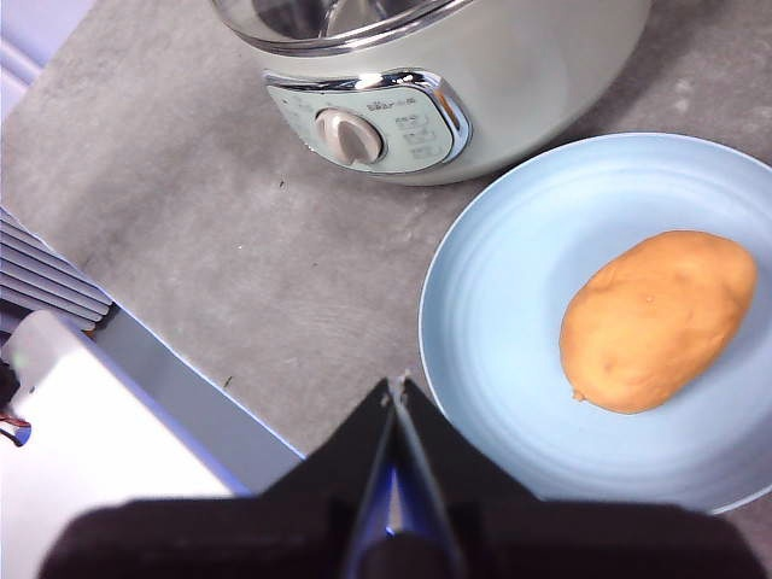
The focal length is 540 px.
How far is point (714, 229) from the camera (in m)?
0.281
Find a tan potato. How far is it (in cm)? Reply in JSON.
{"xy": [658, 314], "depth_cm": 22.5}
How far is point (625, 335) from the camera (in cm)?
22.8
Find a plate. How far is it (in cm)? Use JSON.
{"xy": [513, 259], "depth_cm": 32.0}
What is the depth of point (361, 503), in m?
0.079
